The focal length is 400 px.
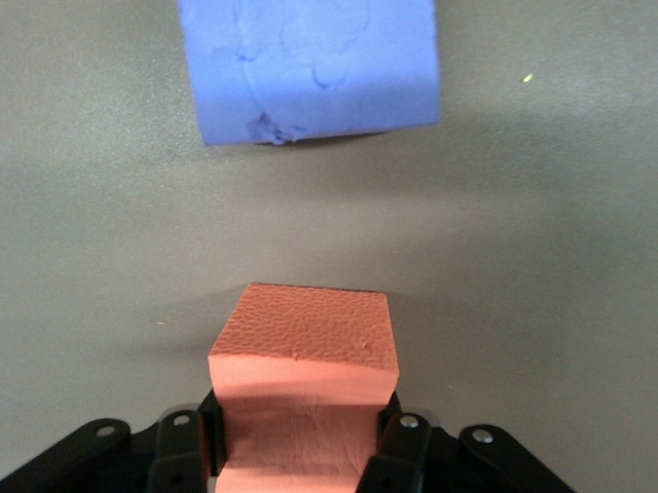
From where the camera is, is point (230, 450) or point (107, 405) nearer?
point (230, 450)

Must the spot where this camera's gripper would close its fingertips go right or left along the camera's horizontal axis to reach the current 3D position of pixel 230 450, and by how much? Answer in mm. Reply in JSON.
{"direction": "left", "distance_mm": 23}

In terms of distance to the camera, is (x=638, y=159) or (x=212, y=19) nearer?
(x=212, y=19)

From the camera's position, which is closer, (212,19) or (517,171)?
(212,19)

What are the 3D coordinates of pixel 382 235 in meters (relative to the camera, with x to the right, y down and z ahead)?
(0.021, -0.006, 0.169)

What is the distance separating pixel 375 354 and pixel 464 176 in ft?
0.273

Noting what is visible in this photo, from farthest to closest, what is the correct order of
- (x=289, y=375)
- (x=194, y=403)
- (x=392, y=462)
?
1. (x=194, y=403)
2. (x=289, y=375)
3. (x=392, y=462)

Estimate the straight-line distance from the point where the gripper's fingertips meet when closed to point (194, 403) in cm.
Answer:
6.3

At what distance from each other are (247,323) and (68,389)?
119 millimetres

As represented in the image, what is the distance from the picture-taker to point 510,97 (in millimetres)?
154

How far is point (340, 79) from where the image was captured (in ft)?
0.316

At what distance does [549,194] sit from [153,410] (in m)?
0.206

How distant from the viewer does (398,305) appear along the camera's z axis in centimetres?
17.7

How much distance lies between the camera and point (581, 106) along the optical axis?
0.155 m

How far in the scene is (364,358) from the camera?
12.3 cm

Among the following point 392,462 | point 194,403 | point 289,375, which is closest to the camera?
point 392,462

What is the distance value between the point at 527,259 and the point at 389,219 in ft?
0.208

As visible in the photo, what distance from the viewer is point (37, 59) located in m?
0.149

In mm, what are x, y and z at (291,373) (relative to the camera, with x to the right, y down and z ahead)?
(-12, 37, 119)

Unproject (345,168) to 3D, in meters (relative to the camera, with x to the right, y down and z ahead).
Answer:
(0.006, -0.033, 0.161)

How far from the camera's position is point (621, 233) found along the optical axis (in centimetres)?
16.9

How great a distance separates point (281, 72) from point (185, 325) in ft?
0.415

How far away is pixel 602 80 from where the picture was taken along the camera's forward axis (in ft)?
0.499

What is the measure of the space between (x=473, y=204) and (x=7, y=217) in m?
0.195

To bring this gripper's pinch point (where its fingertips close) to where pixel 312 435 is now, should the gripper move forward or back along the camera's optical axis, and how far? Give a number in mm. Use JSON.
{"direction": "back", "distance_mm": 38}

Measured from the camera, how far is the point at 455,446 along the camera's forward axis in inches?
4.40

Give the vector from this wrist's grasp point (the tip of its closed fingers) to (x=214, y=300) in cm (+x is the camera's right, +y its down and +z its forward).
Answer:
(-4.2, -4.0, 1.2)
